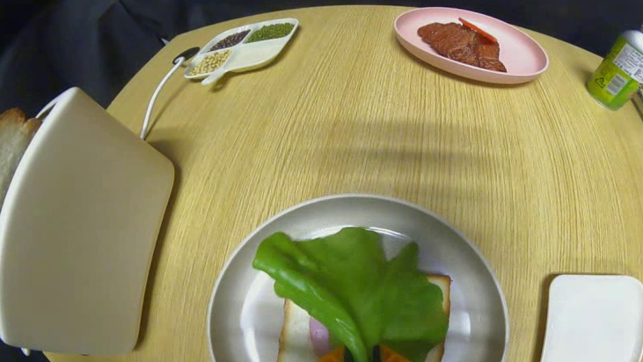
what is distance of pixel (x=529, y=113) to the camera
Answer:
about 25.1 cm
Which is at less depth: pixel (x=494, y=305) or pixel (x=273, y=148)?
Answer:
pixel (x=494, y=305)
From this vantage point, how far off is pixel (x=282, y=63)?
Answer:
about 37.2 cm
